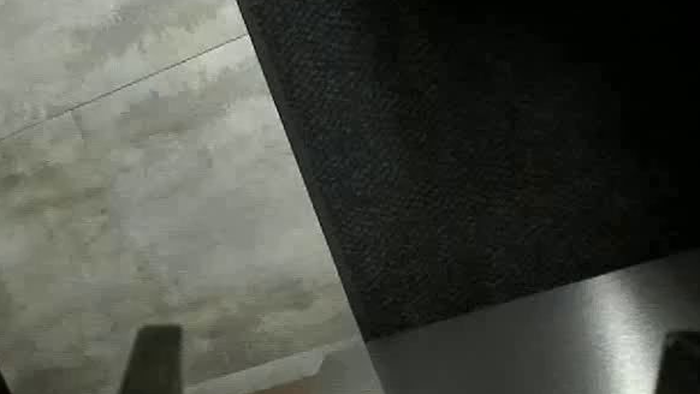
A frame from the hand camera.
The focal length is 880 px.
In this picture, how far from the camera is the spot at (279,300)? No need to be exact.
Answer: Depth: 131 centimetres.
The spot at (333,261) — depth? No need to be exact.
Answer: Approximately 120 centimetres.
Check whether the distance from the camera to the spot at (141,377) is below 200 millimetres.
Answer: Yes.
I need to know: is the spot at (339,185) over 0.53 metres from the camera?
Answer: Yes.
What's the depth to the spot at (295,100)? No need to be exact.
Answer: The spot at (295,100) sits about 114 centimetres away.
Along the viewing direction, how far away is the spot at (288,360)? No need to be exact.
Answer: Around 133 centimetres.
